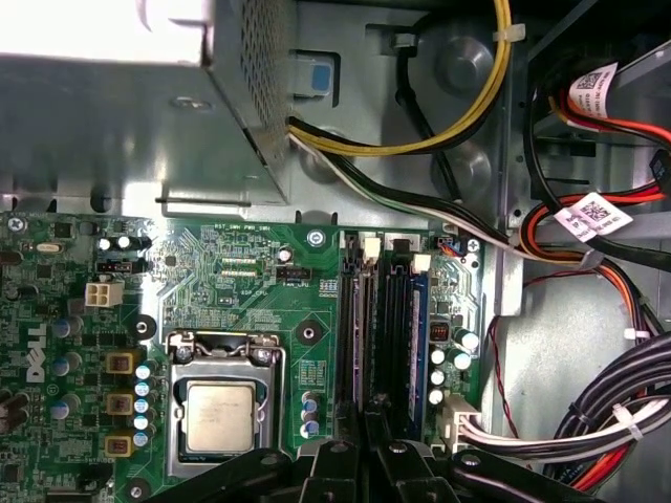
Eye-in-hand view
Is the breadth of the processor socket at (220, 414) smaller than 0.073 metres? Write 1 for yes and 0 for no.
1
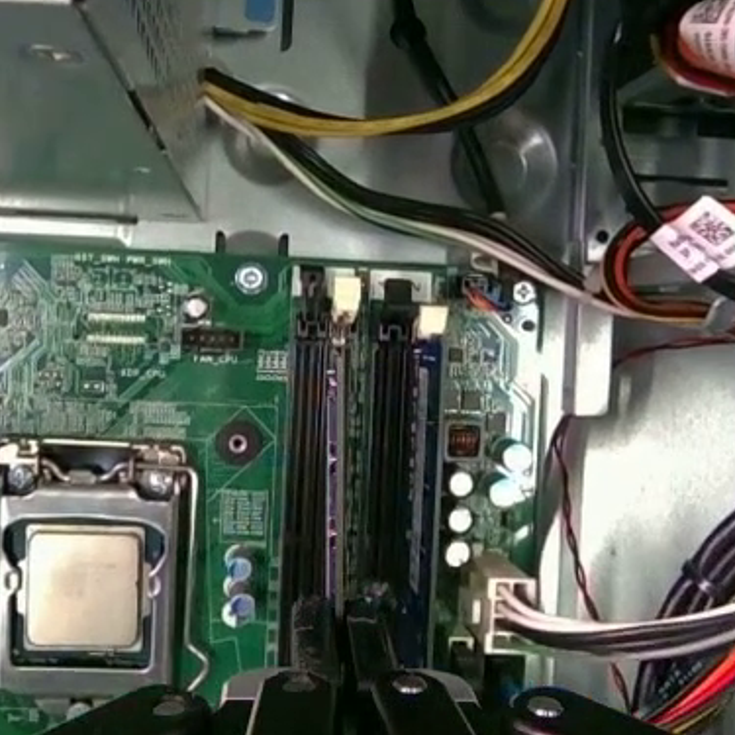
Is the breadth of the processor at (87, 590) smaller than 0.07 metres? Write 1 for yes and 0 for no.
1
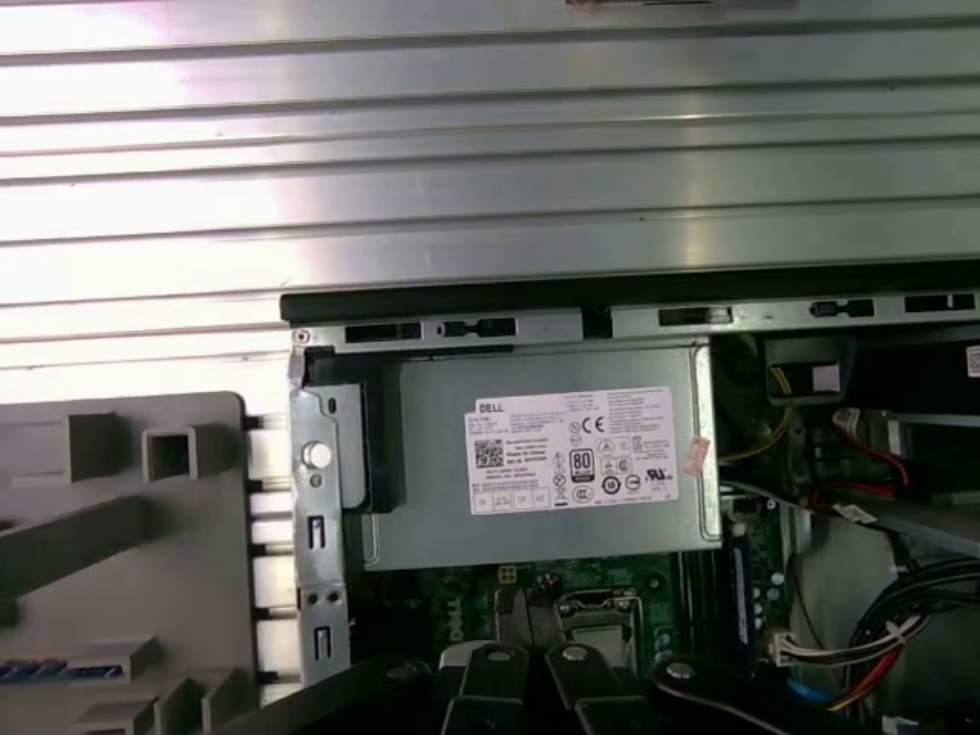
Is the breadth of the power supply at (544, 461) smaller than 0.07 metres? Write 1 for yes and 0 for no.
0
